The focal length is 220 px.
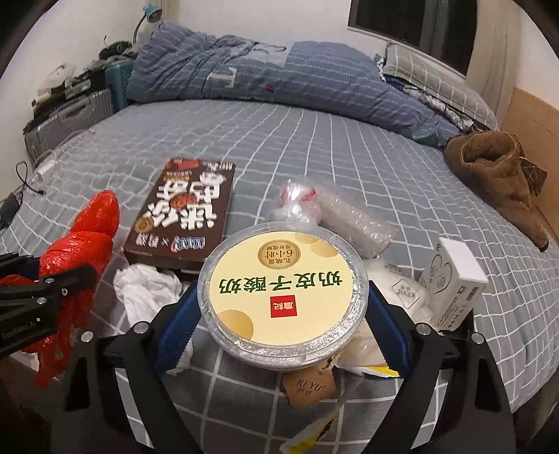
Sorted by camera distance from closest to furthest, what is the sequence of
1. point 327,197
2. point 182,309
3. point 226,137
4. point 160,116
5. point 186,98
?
point 182,309
point 327,197
point 226,137
point 160,116
point 186,98

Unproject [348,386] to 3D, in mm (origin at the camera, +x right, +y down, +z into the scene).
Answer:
(50, 122, 126)

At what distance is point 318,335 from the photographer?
80mm

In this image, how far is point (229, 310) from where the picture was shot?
0.088 m

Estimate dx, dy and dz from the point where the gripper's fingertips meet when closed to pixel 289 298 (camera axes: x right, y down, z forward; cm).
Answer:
(0.1, -0.5, -3.8)

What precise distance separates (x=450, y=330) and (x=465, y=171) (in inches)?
21.79

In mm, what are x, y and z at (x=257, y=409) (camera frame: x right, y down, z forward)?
(-19, 130, 112)

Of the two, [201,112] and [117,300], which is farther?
[201,112]

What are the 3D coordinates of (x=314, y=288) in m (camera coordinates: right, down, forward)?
(0.014, 0.028, 0.094)

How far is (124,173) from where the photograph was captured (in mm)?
299

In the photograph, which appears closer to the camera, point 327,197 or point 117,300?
point 117,300

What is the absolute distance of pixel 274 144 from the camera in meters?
0.444

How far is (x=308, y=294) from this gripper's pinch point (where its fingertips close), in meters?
0.039

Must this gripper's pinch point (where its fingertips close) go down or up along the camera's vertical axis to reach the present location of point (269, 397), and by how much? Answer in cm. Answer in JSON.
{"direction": "down", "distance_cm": 8.7}

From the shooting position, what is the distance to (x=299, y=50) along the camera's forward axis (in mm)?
633

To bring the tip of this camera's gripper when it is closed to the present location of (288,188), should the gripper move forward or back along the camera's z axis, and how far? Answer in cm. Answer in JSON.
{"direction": "forward", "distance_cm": 8.6}

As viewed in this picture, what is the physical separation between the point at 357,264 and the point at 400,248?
0.186 metres

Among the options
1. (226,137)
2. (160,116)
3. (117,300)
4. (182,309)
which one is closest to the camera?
(182,309)

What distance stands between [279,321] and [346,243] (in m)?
0.054

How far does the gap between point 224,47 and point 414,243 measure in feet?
3.385

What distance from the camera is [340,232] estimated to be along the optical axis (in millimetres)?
243

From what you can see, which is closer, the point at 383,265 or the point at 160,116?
the point at 383,265

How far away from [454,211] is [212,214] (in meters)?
0.444

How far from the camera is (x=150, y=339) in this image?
0.063m

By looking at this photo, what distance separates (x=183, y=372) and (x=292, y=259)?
0.127 m

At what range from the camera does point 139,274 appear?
14.6 centimetres

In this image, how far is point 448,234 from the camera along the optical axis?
28.2 centimetres
